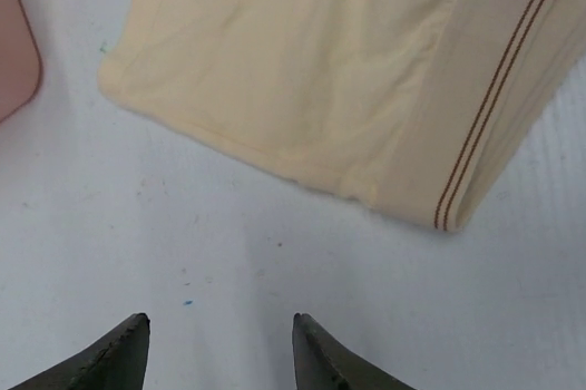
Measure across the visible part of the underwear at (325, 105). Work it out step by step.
Actual size ≈ 21.1 cm
Edge pixels: (120, 105), (546, 105)
Size in pixels = 546 - 120 = 426 px
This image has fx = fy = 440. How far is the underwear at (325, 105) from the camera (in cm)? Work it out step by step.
Distance from the camera = focal length × actual size / size in pixels = 440 × 21.1 / 426 = 21.8 cm
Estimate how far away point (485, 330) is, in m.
0.189
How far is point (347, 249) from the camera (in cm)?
20.9
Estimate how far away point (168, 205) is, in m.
0.243
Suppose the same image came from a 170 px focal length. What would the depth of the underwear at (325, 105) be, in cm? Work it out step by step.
Distance from the camera = focal length × actual size / size in pixels = 170 × 21.1 / 426 = 8.4 cm
